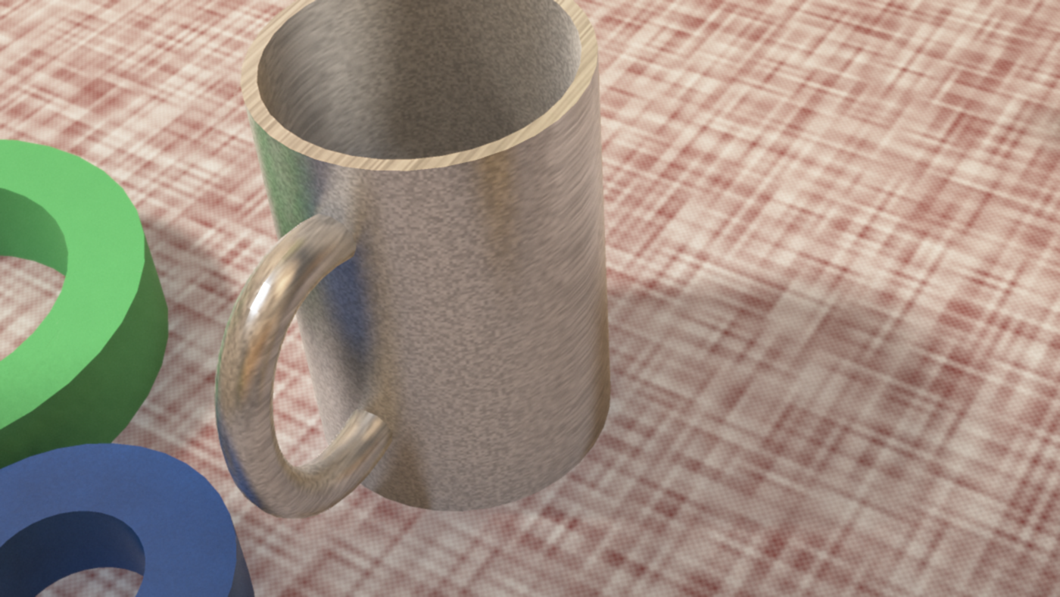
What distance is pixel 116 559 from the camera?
12.14 inches

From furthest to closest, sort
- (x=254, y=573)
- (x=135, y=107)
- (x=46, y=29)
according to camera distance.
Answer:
(x=46, y=29), (x=135, y=107), (x=254, y=573)

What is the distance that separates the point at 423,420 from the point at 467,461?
15 millimetres

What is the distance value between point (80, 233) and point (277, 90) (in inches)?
3.47

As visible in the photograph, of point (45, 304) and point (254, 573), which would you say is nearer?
point (254, 573)

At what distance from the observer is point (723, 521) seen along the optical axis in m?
0.310

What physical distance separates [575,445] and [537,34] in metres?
0.086

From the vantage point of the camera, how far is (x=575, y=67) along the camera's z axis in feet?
0.941

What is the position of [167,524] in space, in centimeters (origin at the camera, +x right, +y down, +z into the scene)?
(-7.1, 4.4, 29.4)

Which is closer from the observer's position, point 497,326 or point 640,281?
point 497,326

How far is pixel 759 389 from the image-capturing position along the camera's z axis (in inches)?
13.20

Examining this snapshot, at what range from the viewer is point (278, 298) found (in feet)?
0.826

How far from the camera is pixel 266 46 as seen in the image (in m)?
0.281

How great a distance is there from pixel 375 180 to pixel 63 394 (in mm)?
104

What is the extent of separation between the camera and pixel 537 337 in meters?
0.288

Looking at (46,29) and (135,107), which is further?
(46,29)

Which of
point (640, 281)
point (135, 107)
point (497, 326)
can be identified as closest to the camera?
point (497, 326)

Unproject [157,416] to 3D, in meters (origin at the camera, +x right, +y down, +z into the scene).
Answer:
(-0.085, 0.027, 0.341)

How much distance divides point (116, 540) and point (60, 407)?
3.4 cm

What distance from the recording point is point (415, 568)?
30.6 centimetres

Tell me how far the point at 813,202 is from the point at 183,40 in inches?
7.74

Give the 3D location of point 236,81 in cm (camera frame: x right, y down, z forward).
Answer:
(-8.5, -6.3, 43.3)

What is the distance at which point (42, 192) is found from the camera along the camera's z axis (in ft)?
1.191
